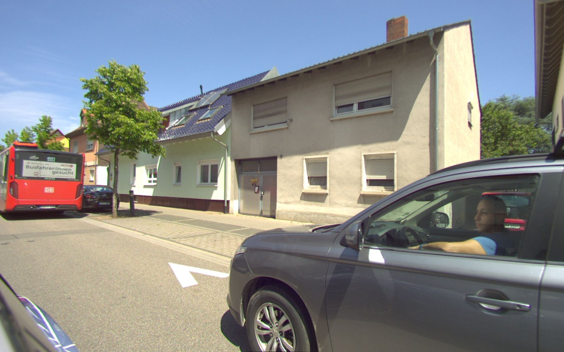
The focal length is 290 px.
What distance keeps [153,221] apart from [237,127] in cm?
583

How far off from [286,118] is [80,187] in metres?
9.20

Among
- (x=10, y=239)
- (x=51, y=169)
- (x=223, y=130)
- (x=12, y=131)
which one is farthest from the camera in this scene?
(x=12, y=131)

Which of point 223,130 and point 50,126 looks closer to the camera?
point 223,130

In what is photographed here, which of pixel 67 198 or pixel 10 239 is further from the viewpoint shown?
pixel 67 198

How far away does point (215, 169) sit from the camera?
647 inches

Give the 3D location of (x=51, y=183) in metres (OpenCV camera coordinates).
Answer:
(-8.98, 0.31, 11.63)

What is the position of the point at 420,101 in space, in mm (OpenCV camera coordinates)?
(4444, -2208, 9106)

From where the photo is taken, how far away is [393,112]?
31.5 ft

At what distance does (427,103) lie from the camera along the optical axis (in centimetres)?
895

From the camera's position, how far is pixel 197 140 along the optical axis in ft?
55.5

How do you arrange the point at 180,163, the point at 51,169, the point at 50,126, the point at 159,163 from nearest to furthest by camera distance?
the point at 51,169 < the point at 180,163 < the point at 159,163 < the point at 50,126

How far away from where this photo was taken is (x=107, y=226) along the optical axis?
10682 mm

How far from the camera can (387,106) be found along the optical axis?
9905mm

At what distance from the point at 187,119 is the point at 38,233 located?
11.2 metres

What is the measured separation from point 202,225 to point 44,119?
24.7 metres

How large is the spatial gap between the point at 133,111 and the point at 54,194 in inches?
177

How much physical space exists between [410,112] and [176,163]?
552 inches

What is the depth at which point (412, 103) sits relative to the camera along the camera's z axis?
9.31 metres

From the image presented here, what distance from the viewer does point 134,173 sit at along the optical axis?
23.2 m

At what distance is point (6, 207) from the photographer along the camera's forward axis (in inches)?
425

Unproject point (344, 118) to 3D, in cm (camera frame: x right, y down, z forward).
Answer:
(246, -201, 1078)

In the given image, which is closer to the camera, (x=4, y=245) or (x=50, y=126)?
(x=4, y=245)
